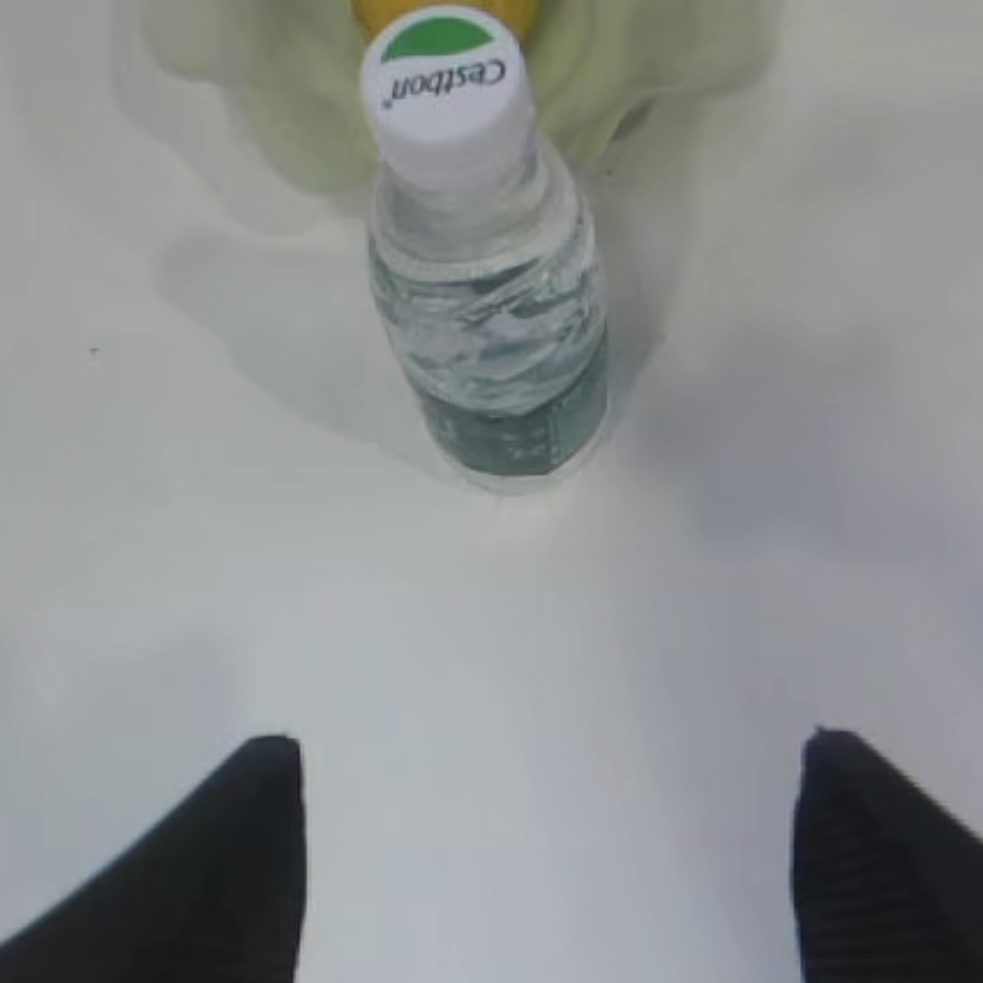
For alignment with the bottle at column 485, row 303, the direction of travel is left.
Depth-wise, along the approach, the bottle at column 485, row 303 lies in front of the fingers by 0.15 m.
